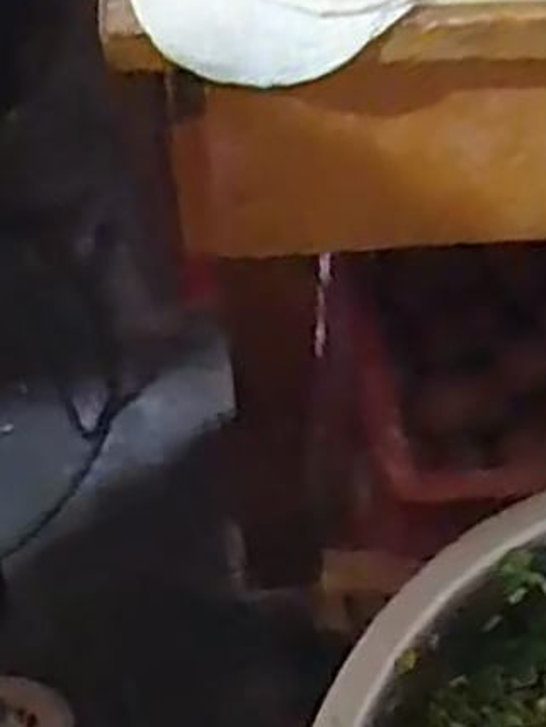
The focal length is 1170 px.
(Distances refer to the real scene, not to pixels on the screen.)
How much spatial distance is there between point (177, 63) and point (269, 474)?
1.662ft

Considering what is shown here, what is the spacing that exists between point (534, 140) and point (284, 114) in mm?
98

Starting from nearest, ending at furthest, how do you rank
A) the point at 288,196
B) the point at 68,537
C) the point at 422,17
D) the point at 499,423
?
the point at 422,17, the point at 288,196, the point at 499,423, the point at 68,537

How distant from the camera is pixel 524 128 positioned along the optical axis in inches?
17.13

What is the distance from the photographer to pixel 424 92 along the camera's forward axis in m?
0.416

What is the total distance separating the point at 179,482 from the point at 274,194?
44.8 cm

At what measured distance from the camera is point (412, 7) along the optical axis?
0.347m

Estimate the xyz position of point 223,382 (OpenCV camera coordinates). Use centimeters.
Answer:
(-3.8, 1.5, 90.7)

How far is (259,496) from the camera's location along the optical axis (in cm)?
83.4

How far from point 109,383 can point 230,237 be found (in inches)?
18.78

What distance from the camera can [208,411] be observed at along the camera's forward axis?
90.7 cm

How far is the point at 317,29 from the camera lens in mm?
344

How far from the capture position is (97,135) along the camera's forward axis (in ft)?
3.229

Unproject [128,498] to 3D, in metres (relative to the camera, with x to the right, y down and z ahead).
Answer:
(-0.109, 0.101, 0.885)

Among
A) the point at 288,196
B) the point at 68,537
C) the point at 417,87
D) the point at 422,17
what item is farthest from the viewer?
the point at 68,537

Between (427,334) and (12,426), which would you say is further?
(12,426)

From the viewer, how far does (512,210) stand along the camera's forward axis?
0.475 metres

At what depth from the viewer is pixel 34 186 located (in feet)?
3.426

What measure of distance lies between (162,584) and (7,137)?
0.419 metres

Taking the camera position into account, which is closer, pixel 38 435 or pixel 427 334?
pixel 427 334

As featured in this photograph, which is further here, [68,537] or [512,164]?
[68,537]

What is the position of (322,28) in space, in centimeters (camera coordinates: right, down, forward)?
(1.5, -9.8, 34.4)

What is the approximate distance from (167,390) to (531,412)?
11.46 inches
